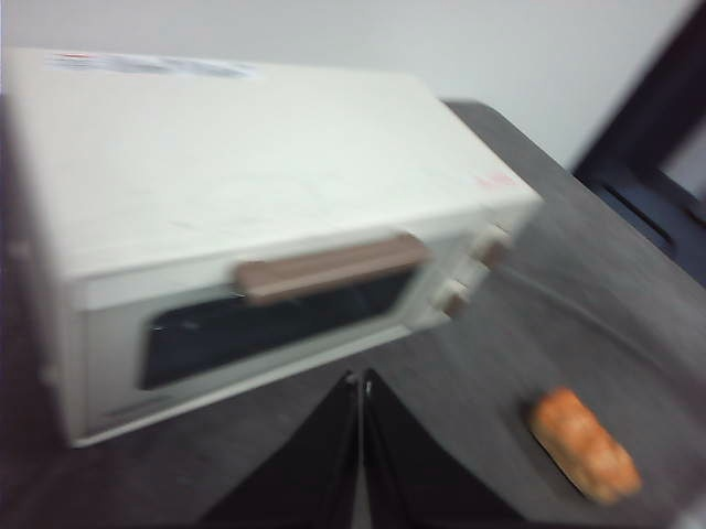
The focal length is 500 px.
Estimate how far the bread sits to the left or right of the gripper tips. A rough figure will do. Right 195 mm.
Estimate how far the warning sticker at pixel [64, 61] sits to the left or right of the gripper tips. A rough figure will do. Left 199 mm.
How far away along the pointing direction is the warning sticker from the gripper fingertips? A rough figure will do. 257 mm.
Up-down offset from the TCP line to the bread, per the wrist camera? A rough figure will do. Down 244 mm.
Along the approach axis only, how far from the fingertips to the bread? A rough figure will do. 293 mm.
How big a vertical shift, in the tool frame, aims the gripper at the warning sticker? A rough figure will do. Up 81 mm.
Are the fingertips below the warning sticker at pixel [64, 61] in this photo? Yes.
